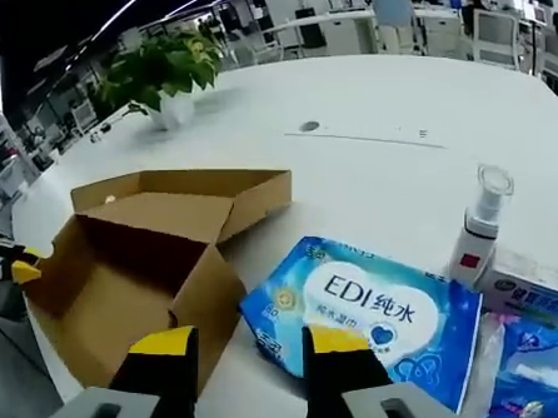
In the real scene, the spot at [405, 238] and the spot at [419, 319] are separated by 0.116 m, point to point.
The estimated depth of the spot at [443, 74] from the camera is 0.552 m.
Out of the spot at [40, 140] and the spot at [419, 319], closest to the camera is the spot at [419, 319].
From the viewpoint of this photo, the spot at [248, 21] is 4.697 m away.
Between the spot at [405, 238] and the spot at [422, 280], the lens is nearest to the spot at [422, 280].
